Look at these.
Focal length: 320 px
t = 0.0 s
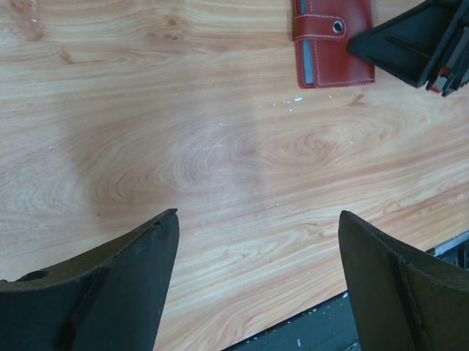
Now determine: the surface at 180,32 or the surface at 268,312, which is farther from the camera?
surface at 268,312
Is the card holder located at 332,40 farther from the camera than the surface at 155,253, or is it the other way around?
card holder located at 332,40
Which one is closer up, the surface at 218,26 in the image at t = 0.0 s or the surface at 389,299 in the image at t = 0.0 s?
surface at 389,299 in the image at t = 0.0 s
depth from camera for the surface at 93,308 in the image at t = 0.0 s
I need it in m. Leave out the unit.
0.075
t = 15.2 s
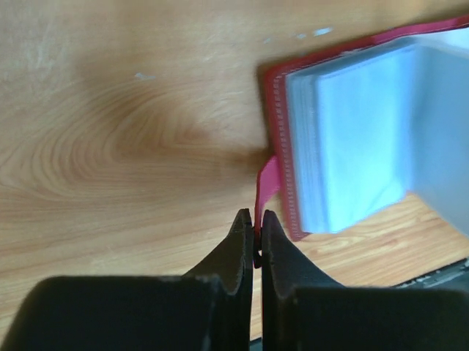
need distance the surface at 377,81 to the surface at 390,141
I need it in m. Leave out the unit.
0.035
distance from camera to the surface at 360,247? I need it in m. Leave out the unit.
0.225
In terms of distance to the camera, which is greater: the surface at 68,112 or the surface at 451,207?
surface at 451,207
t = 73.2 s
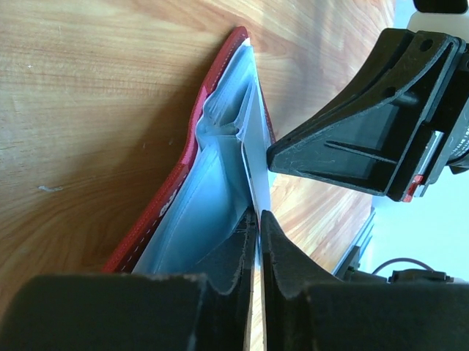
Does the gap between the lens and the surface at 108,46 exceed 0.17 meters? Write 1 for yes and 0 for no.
0
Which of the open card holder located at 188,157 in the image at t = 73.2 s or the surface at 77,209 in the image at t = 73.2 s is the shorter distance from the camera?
surface at 77,209 in the image at t = 73.2 s
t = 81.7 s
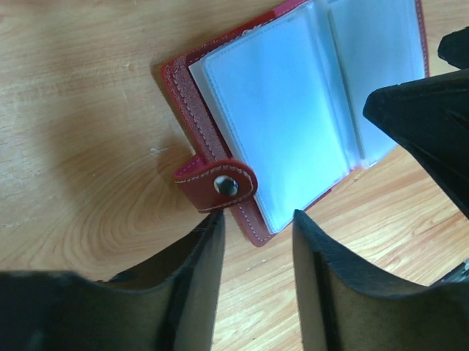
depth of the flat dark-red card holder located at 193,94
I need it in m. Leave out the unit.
0.130
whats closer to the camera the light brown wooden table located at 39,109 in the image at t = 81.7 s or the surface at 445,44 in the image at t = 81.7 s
light brown wooden table located at 39,109 in the image at t = 81.7 s
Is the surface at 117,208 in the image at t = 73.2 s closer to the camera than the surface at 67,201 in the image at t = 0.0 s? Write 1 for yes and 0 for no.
1
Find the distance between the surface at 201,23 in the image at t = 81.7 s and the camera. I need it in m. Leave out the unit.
0.134
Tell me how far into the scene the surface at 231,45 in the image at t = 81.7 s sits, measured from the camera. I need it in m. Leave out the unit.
0.131
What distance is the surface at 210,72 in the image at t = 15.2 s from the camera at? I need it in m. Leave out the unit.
0.132
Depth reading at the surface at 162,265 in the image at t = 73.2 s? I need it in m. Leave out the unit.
0.125
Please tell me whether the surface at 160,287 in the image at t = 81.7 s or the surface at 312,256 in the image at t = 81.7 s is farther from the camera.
surface at 312,256 in the image at t = 81.7 s
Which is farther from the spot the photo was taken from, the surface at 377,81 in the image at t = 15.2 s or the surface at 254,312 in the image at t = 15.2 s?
surface at 377,81 in the image at t = 15.2 s
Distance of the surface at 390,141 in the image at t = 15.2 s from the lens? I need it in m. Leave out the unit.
0.159
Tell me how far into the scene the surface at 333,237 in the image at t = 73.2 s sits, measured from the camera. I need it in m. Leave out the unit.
0.421
